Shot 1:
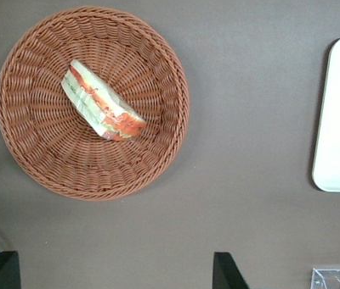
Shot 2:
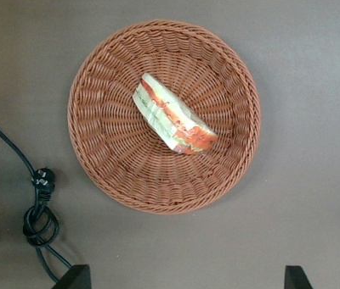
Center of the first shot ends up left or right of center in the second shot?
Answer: Right
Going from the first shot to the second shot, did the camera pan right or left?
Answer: Left
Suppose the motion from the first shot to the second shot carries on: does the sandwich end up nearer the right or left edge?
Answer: Right
